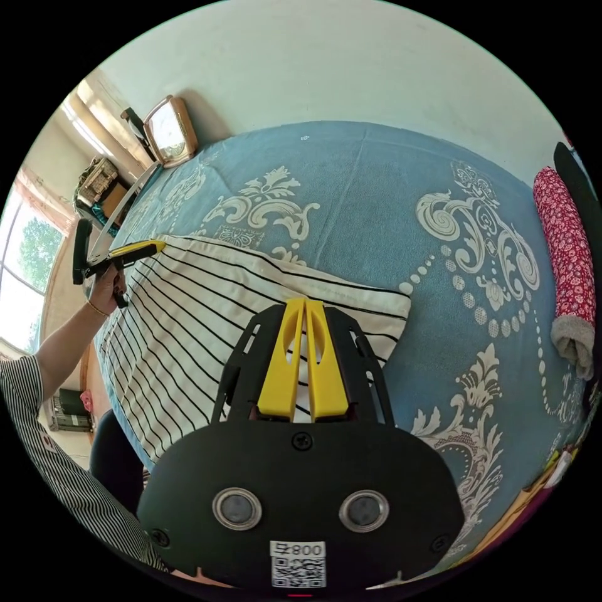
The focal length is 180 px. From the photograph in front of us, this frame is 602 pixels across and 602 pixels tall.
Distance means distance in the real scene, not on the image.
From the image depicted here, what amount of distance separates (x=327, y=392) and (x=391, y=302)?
0.136 meters

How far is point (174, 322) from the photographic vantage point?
0.237 metres

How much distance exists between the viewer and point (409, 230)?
19.4 centimetres

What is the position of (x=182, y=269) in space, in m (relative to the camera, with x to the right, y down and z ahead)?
(-0.212, -0.065, 0.271)

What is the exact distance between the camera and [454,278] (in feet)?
0.526

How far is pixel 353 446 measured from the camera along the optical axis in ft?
0.140

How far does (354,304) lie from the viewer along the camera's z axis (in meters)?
0.179

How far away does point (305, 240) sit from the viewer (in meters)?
0.231

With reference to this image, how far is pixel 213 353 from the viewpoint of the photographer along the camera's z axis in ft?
0.652

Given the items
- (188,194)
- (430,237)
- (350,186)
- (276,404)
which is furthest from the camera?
(188,194)

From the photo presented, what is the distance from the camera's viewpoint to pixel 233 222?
0.286 meters

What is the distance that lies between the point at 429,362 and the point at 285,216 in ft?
0.902

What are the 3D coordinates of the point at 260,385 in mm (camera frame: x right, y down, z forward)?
(-16, 32, 66)

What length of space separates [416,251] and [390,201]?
0.091m

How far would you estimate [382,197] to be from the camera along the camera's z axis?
21.9 cm

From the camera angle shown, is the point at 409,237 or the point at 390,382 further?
the point at 409,237

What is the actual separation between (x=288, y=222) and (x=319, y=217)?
0.155ft

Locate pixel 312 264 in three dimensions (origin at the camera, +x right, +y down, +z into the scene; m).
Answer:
(0.016, -0.052, 0.217)

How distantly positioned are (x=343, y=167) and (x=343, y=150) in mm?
72

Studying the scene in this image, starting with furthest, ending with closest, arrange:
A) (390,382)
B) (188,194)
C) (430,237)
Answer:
(188,194) → (430,237) → (390,382)

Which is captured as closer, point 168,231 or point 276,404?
point 276,404

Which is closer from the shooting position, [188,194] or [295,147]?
[295,147]

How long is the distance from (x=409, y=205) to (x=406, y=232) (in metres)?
0.057
